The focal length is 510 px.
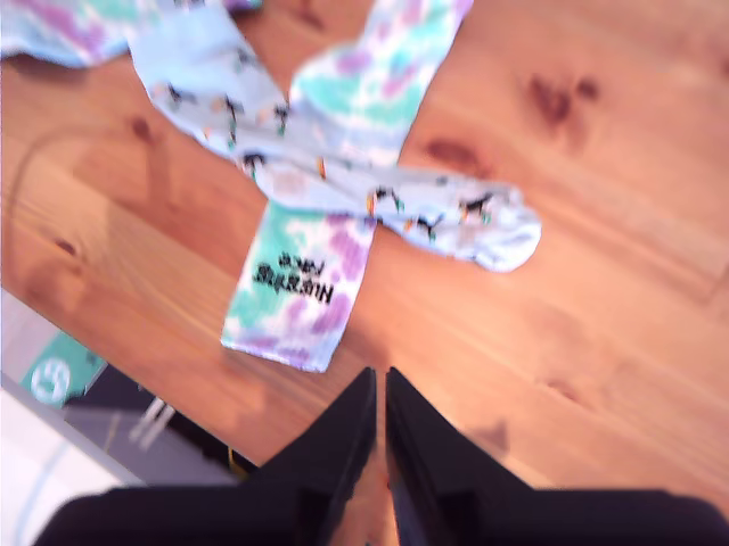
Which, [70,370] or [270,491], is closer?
[270,491]

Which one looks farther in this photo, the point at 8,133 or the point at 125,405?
the point at 8,133

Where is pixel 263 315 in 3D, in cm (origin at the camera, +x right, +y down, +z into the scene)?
(-6.7, 2.4, 31.5)

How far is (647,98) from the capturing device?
353mm

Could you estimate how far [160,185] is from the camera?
0.350 m

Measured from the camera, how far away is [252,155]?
327 millimetres

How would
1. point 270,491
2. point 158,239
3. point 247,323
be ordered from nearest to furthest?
point 270,491
point 247,323
point 158,239

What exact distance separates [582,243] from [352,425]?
27.4 centimetres

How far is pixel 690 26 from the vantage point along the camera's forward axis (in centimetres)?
36.7

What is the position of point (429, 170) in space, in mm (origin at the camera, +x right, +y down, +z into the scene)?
(38, -71, 345)

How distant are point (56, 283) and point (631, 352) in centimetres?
36.4

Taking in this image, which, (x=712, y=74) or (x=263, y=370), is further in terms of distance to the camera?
(x=712, y=74)

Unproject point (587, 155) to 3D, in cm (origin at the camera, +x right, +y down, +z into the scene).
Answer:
(14.3, -8.1, 34.4)

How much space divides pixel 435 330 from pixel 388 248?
0.061m

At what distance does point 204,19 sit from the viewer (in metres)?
0.350

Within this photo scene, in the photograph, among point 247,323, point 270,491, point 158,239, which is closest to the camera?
point 270,491

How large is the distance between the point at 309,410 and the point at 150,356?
10.5 centimetres

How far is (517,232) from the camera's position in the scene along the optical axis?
314 millimetres

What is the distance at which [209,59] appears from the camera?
1.150 feet

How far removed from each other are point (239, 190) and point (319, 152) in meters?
0.062

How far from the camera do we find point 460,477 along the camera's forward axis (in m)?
0.081

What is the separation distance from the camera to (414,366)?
315 millimetres

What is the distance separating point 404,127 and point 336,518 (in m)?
0.302
